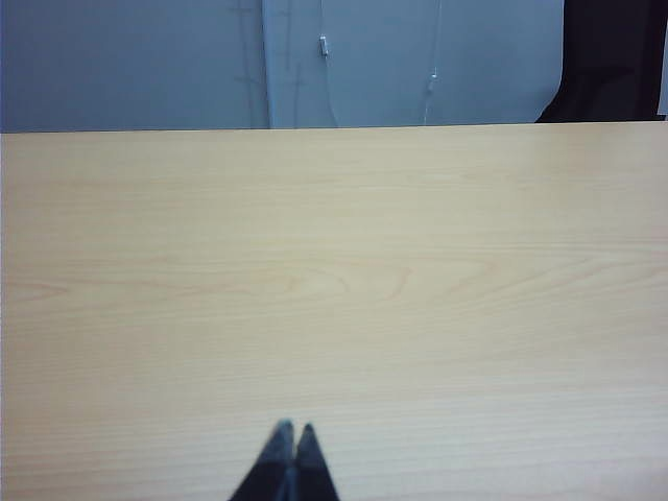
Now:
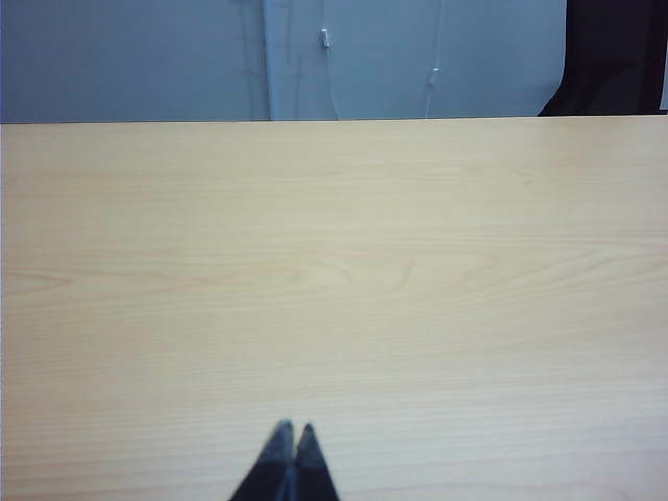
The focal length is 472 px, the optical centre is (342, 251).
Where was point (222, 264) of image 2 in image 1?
[221, 272]
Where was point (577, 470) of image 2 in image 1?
[573, 477]
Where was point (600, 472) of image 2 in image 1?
[596, 479]
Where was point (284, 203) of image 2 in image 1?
[282, 211]
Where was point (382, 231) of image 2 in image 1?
[380, 238]
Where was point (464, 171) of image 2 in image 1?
[462, 179]
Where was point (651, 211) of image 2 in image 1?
[647, 218]
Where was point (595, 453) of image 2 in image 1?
[590, 460]
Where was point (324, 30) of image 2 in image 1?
[323, 38]
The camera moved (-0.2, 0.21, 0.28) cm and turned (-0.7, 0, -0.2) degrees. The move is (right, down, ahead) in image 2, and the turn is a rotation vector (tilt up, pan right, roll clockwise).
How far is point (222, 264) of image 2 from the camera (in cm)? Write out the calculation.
Match in image 1: (221, 272)
Lens distortion: small
Corrected for the turn = (221, 272) rotated by (0.7, 0, 0.2) degrees = (221, 266)
Shift in y = 266 − 264 = 2 px, too small to triangulate
Depth ≈ 39.2 cm
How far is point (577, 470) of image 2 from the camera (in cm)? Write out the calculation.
Match in image 1: (573, 477)
Lens distortion: small
Corrected for the turn = (573, 477) rotated by (0.7, 0, 0.2) degrees = (571, 471)
Shift in x = 571 − 577 = -6 px, too small to triangulate
Depth ≈ 24.3 cm
